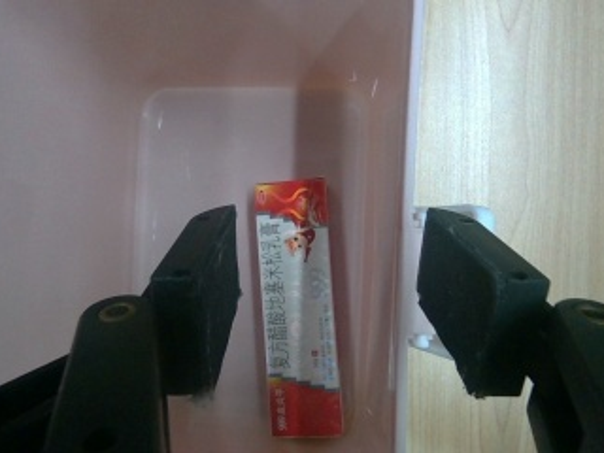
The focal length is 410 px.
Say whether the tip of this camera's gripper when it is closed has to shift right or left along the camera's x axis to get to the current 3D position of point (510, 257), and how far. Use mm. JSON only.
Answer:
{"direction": "right", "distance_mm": 34}

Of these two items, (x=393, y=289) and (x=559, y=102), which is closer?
(x=393, y=289)

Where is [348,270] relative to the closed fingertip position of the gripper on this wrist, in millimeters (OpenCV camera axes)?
(21, 19, 136)

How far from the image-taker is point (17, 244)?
16.7cm

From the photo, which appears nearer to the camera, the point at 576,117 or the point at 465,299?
the point at 465,299

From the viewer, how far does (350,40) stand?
0.656 feet

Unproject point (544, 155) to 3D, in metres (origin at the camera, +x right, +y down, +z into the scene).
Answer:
(0.144, -0.042, 0.245)

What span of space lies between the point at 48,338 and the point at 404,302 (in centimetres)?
16.3

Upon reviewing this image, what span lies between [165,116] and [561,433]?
256 mm

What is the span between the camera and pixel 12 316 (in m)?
0.165

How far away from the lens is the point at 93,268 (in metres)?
0.218

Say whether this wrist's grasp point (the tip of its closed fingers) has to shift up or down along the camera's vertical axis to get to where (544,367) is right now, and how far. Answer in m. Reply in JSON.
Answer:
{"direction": "down", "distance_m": 0.017}

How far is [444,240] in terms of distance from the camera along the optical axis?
0.092 metres

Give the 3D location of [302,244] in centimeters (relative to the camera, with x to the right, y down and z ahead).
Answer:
(0.0, 1.0, 22.7)

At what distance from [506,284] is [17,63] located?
0.189 m

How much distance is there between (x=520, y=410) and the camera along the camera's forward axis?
0.242 m

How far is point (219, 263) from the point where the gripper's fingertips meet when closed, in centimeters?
3.6

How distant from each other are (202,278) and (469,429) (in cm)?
23.3

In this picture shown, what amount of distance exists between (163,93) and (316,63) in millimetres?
104

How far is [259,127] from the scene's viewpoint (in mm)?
256

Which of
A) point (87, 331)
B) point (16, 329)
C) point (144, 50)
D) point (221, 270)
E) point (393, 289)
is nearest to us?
point (87, 331)

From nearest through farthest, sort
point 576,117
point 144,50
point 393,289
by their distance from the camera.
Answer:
point 393,289 < point 144,50 < point 576,117

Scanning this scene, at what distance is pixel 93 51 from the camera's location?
20.0 cm

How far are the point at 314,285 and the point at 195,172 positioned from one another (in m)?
0.105

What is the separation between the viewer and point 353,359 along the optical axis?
249mm

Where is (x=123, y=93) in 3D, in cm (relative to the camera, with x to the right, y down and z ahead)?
(-10.6, -7.9, 24.1)

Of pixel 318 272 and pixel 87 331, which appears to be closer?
pixel 87 331
